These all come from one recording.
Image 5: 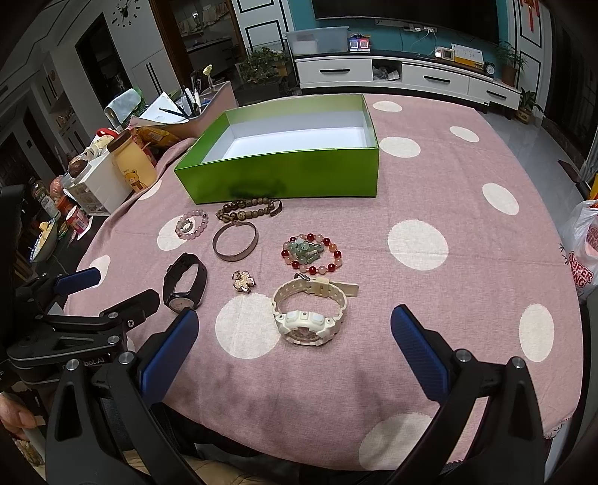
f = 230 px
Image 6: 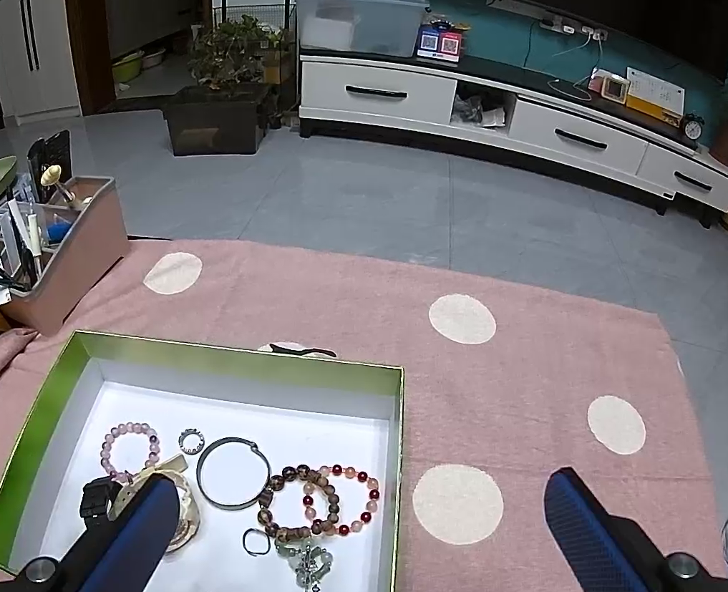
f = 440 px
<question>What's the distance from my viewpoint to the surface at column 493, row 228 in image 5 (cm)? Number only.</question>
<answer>21.9</answer>
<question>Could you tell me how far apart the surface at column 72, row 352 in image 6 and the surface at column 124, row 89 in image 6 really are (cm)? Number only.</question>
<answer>297.8</answer>
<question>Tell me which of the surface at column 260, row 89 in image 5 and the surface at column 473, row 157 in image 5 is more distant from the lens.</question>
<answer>surface at column 260, row 89 in image 5</answer>
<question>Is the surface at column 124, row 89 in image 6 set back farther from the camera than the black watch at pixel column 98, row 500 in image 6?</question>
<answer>yes</answer>
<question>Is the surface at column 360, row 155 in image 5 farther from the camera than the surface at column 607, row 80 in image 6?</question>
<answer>no</answer>
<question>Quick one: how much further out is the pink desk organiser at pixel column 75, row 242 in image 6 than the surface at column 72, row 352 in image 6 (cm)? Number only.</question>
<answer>9.7</answer>
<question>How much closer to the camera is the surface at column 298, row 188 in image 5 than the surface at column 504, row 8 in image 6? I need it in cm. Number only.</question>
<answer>125.2</answer>
